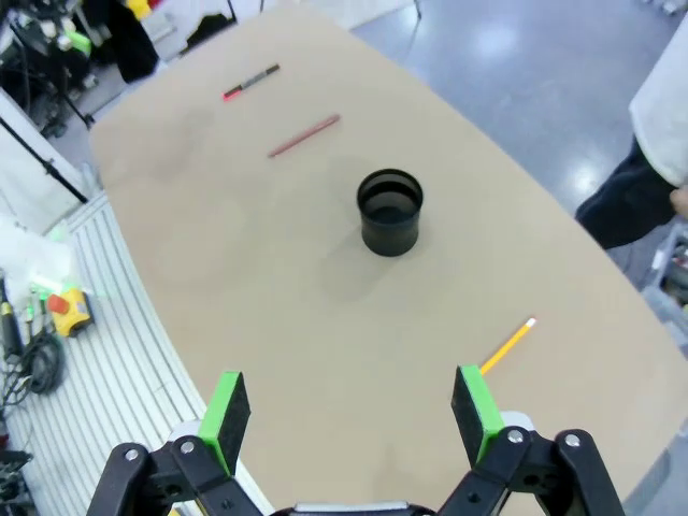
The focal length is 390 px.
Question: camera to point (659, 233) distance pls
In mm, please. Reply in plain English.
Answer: Looks like 1434mm.

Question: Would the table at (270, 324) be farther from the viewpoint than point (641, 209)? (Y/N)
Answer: N

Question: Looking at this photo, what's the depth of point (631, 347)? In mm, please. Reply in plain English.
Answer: Roughly 457mm from the viewpoint.

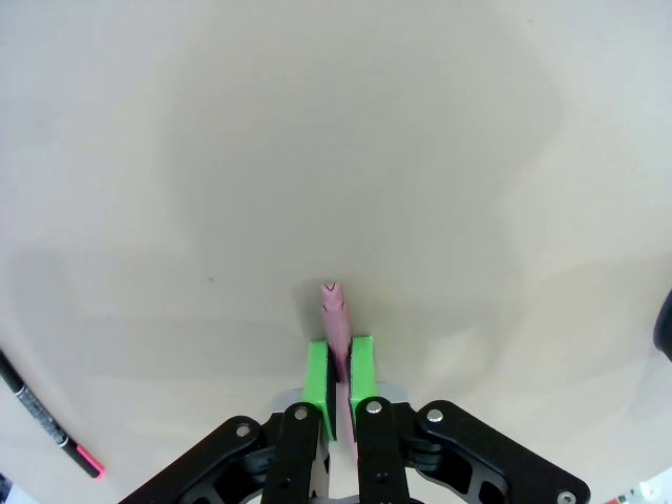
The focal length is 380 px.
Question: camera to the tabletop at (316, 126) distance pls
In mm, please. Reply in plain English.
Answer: Looks like 112mm.

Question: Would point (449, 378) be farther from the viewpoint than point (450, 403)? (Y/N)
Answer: Y

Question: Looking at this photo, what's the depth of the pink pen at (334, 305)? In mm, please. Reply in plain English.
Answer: Roughly 138mm from the viewpoint.

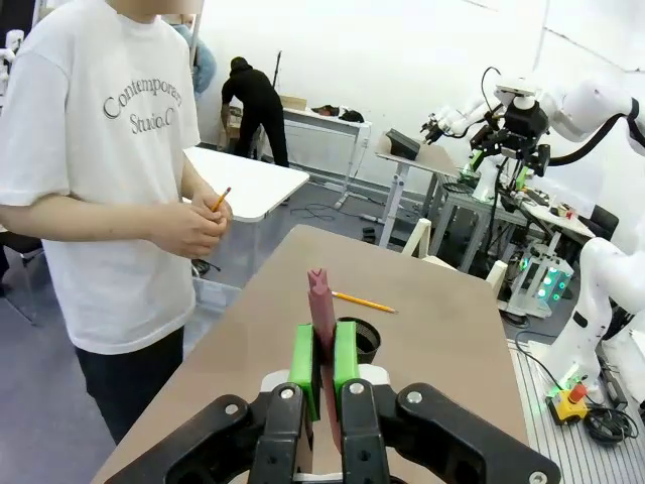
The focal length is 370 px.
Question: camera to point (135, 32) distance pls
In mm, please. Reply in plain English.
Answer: Looks like 422mm.

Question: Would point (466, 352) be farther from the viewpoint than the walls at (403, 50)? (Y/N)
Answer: N

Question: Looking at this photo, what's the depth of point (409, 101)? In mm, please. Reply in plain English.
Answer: Roughly 3621mm from the viewpoint.

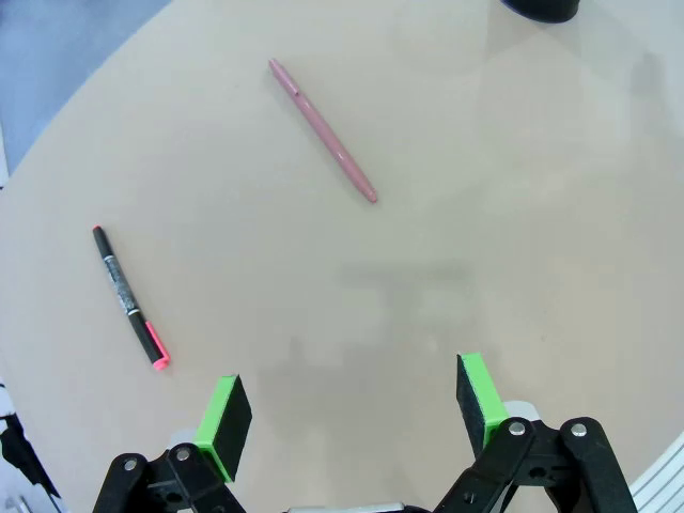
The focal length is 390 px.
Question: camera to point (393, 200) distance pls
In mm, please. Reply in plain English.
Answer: Looks like 253mm.

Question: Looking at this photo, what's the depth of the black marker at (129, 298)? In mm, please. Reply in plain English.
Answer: Roughly 272mm from the viewpoint.

